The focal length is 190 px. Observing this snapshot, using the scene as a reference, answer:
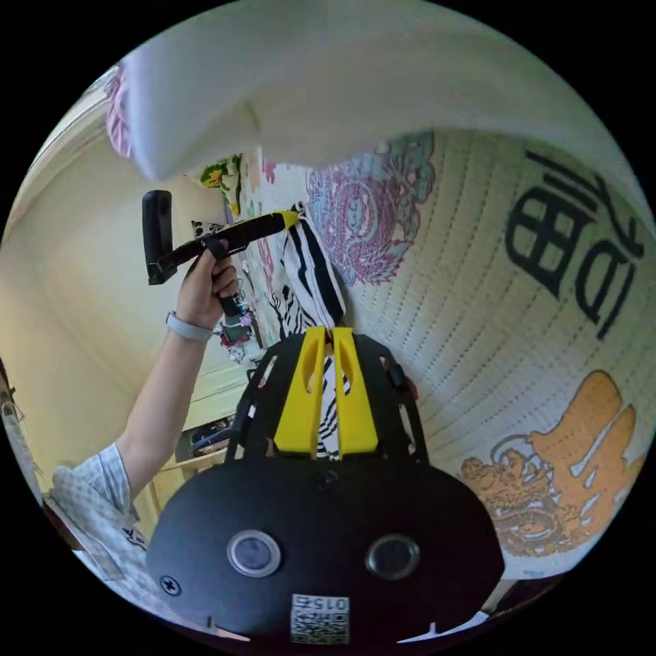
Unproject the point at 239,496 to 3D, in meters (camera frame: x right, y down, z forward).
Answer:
(-0.025, 0.045, 0.038)

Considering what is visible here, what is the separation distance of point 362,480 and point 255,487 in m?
0.030

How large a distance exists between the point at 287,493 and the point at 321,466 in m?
0.013

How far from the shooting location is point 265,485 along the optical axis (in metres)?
0.042

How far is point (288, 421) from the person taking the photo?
6.6 cm

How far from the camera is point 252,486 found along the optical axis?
0.042m

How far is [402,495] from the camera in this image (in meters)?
0.040

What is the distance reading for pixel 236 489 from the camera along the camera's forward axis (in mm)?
40

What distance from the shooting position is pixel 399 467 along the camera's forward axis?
47 millimetres

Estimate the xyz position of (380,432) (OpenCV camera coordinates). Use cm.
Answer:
(1.8, 3.5, 6.2)

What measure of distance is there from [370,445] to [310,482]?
0.024 meters

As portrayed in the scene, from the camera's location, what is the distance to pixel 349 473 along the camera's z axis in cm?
4.6

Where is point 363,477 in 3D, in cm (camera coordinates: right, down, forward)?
(1.0, 4.0, 4.5)

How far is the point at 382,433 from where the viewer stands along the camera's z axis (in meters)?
0.062

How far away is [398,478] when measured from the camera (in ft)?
0.145
